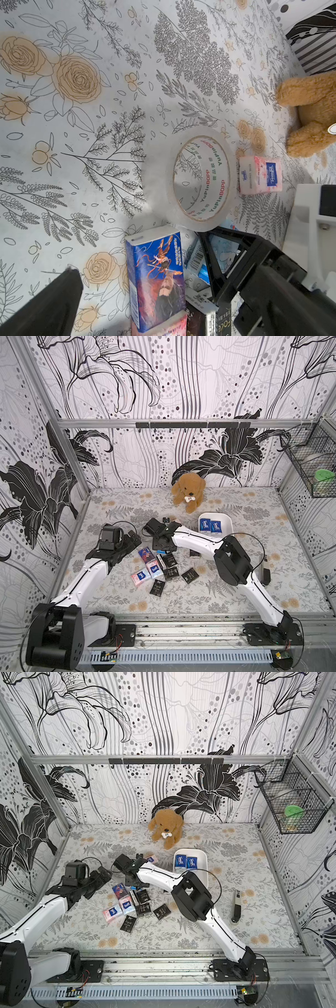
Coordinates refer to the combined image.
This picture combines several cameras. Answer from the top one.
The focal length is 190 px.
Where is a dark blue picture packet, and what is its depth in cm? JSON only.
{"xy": [159, 276], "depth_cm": 17.3}
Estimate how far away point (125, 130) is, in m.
0.19
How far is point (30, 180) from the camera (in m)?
0.15
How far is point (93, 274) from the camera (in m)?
0.17
